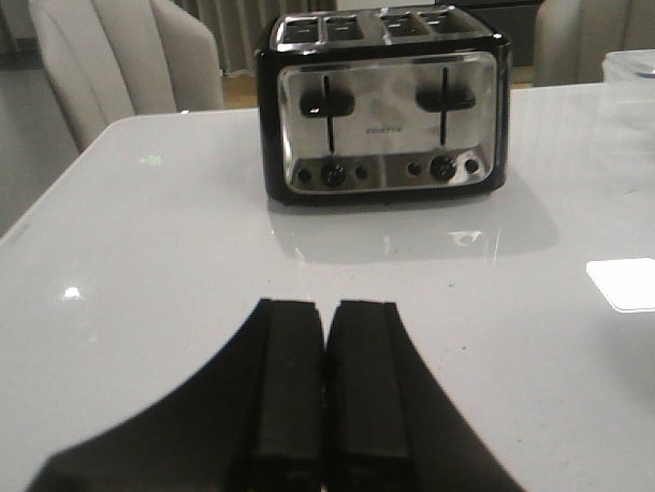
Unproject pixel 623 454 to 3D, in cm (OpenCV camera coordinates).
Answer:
(17.3, 12.2, 31.6)

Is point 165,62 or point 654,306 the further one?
point 165,62

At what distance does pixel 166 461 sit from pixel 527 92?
0.965m

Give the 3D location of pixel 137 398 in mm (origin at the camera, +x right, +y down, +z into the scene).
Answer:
(-133, 107, 379)

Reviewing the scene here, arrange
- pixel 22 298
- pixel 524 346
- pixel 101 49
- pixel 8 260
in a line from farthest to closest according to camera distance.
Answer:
pixel 101 49 > pixel 8 260 > pixel 22 298 > pixel 524 346

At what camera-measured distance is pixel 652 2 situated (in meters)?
1.492

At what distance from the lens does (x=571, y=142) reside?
0.717m

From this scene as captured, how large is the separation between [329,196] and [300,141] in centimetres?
6.7

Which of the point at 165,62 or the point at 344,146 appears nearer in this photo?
the point at 344,146

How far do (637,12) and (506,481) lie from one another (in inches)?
73.29

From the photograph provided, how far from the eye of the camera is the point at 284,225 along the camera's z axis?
573 millimetres

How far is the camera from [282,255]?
0.523 m

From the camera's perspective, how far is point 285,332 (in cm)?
10.3

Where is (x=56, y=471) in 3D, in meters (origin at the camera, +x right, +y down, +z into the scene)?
(-0.031, 0.026, 0.063)

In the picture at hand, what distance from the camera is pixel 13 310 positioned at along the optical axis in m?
0.477

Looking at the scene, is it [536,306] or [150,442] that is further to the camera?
[536,306]

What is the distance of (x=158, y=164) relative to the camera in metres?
0.748

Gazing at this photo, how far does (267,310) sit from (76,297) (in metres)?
0.435

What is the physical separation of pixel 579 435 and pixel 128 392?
300 millimetres

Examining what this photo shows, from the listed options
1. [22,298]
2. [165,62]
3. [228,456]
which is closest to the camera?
[228,456]

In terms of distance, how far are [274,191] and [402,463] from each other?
0.525 meters

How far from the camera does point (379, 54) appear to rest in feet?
1.628

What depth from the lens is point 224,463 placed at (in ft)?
0.218
